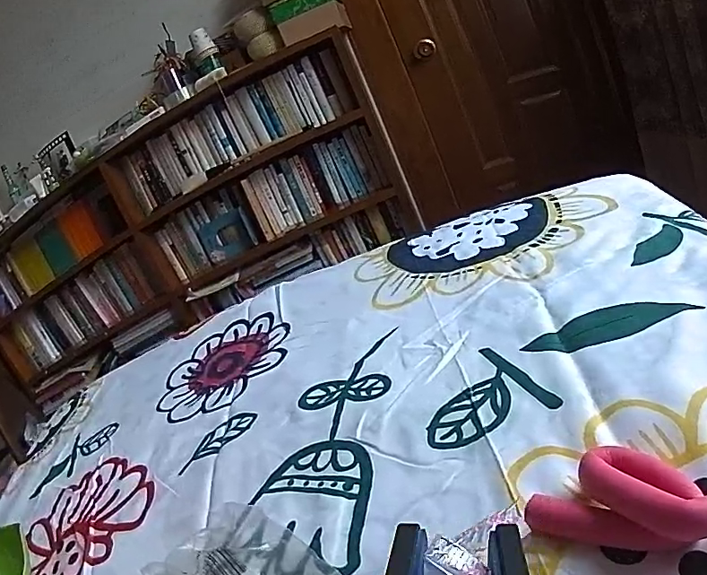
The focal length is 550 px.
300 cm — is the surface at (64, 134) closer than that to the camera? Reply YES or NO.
YES
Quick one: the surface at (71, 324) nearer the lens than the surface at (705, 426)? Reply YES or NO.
NO
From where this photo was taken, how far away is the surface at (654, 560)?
around 16.7 cm
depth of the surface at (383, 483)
around 27.4 cm
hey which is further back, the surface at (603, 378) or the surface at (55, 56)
the surface at (55, 56)
